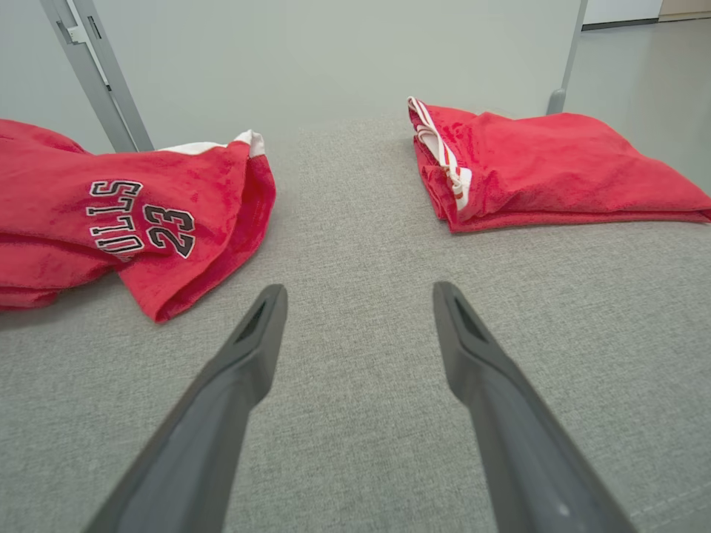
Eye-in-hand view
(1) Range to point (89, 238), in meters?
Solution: The camera is 0.214m from point (89, 238).
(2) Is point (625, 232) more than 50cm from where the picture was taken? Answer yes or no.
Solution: No.
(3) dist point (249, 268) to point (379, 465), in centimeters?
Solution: The distance is about 14.1cm.
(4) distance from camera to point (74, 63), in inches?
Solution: It's roughly 24.1in from the lens.
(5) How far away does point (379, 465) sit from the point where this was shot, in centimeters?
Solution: Its depth is about 15.8cm.
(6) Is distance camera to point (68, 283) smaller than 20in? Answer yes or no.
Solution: Yes.
